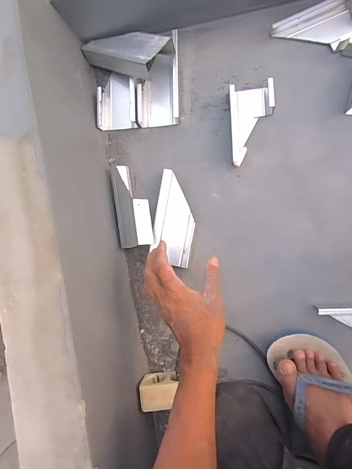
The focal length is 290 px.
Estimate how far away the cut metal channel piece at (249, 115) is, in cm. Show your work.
Opposite edges: (233, 84), (237, 167)
Actual span ≈ 14.7 cm
Span in pixels = √((237 − 233)² + (167 − 84)²) = 83 px
Depth = focal length × actual span / span in pixels = 290 × 14.7 / 83 = 51.4 cm
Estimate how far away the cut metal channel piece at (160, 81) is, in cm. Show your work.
Opposite edges: (173, 29), (175, 125)
Actual span ≈ 17.8 cm
Span in pixels = √((175 − 173)² + (125 − 29)²) = 96 px
Depth = focal length × actual span / span in pixels = 290 × 17.8 / 96 = 53.8 cm
